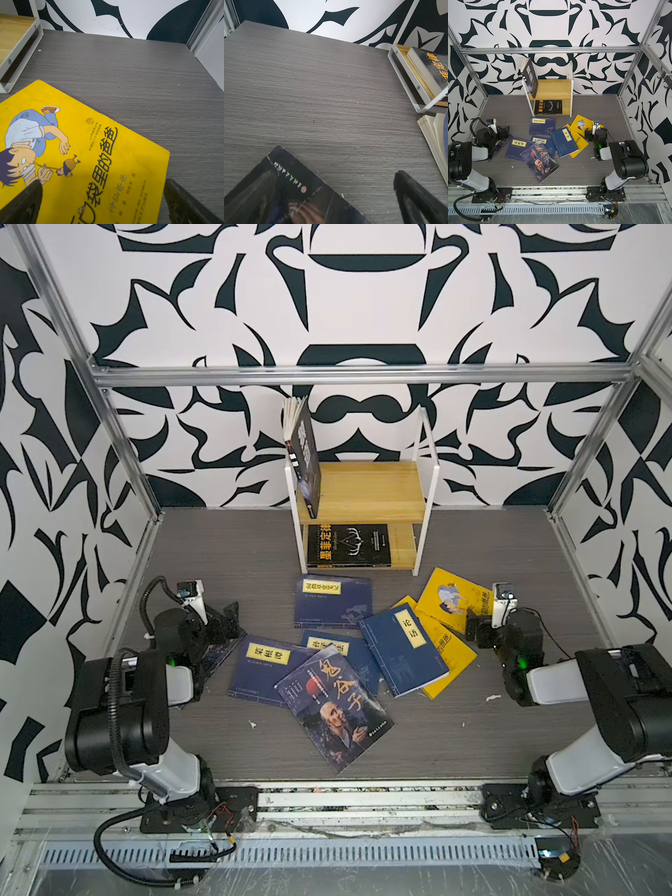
Operator: What is the vertical displacement of the dark book @ (286, 193) from the gripper axis in the gripper's frame? Answer in centimetres.
Robot: Down by 3.3 centimeters.
Operator: Left or right of the claw is the dark book @ (286, 193)?
Robot: Left.
Operator: How far ahead along the tool axis is the dark book @ (286, 193) from the TCP? Answer in centimetres.
Robot: 1.0 centimeters.
